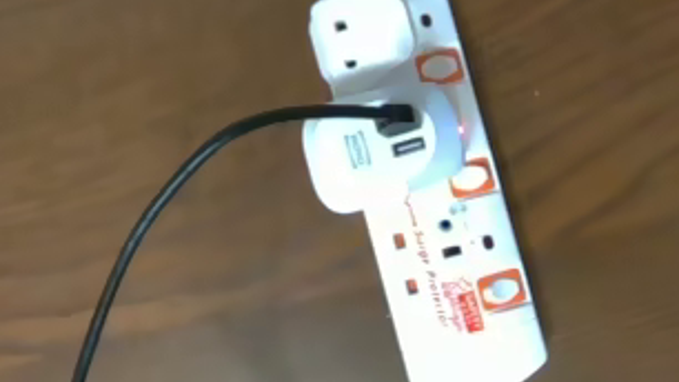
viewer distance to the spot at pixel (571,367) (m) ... 0.354
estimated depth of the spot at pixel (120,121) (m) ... 0.394
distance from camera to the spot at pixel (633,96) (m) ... 0.358
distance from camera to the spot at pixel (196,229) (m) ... 0.385
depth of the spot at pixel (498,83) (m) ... 0.366
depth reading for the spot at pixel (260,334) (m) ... 0.377
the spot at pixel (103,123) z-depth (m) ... 0.396
